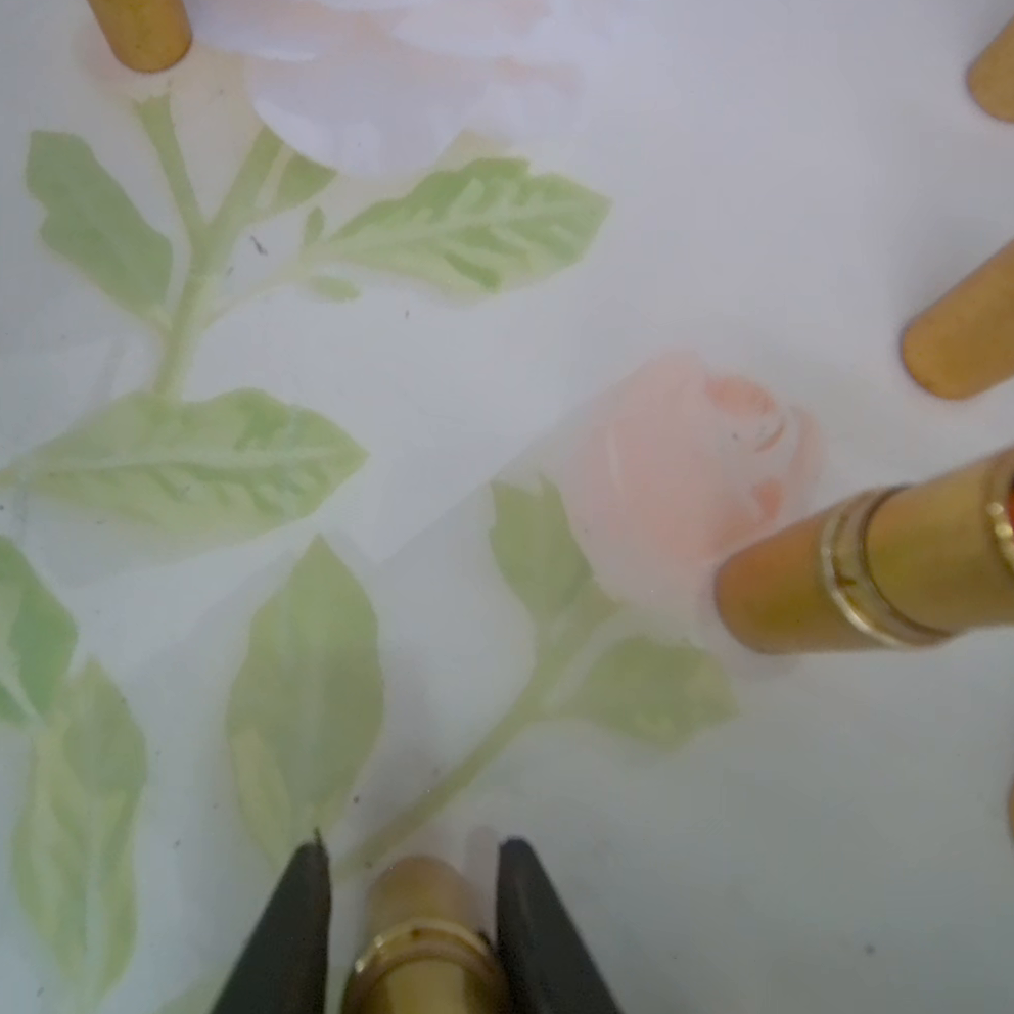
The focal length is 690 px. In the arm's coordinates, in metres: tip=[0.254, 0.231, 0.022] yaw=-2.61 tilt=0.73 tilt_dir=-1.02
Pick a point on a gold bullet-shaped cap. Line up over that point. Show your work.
Gold bullet-shaped cap: pixel (424, 1006)
Going straight down, the gripper lands at: (414, 870)
Offset right in the image ≈ 0.001 m
Offset up in the image ≈ -0.004 m
Image right, in the arm's axes = (cos(yaw), sin(yaw)) = (cos(-2.61), sin(-2.61)) = (-0.862, -0.507)
Image up, in the arm's axes = (-sin(yaw), cos(yaw)) = (0.507, -0.862)
Move = offset right × image right + offset up × image up = 0.001 × (-0.862, -0.507) + (-0.004) × (0.507, -0.862) = (-0.003, 0.003) m
Goal = tip + move = (0.254, 0.231) + (-0.003, 0.003) = (0.251, 0.234) m
Distance to move = √((-0.003)² + 0.003²) = 0.004 m
Already lined up (within 0.02 m)? 0.004 < 0.02, so yes
